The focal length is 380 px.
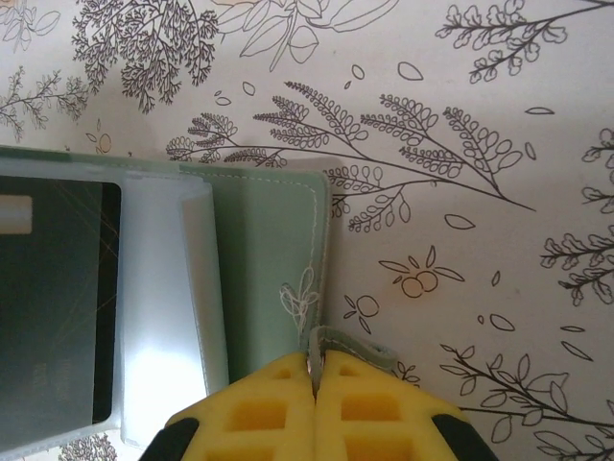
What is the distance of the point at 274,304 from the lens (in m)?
0.108

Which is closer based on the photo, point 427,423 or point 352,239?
point 427,423

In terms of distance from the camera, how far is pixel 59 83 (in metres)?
0.160

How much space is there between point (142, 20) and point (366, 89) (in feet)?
0.303

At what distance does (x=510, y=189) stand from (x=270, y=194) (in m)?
0.061

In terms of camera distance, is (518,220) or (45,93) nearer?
(518,220)

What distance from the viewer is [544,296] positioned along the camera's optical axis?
77 millimetres

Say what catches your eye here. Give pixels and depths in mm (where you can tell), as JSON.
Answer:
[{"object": "clear sleeve", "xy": [158, 318]}, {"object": "card holder", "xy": [270, 241], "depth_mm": 108}, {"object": "dark card", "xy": [53, 299]}]

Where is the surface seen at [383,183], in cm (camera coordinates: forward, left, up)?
(9.2, -1.8, 1.1)

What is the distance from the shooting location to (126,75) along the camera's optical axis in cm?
13.8

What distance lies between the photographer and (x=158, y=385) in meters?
0.121

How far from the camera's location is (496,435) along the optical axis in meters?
0.082

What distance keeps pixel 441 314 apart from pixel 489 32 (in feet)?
0.206

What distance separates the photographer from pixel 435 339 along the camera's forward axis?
88 millimetres

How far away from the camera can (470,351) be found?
84mm

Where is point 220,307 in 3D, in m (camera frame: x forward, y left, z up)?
(0.110, 0.026, -0.023)

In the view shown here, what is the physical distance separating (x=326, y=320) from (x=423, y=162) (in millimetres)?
48

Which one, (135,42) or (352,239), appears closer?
(352,239)
